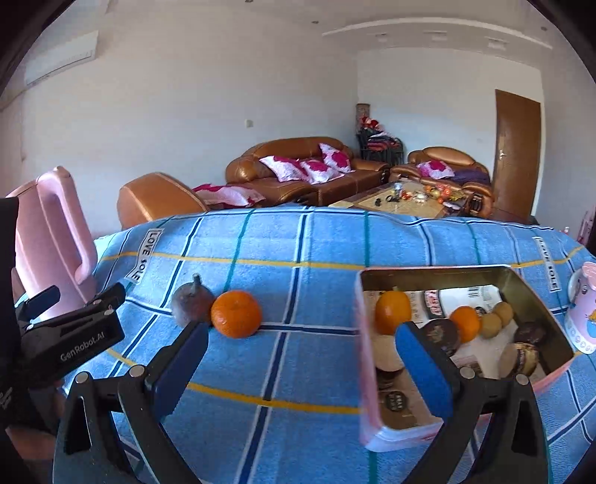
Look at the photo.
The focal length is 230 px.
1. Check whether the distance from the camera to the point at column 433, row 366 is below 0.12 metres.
yes
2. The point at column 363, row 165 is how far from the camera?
3.05 metres
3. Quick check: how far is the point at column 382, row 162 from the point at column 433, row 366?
3.71 metres
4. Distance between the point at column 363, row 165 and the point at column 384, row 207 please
1.96 metres
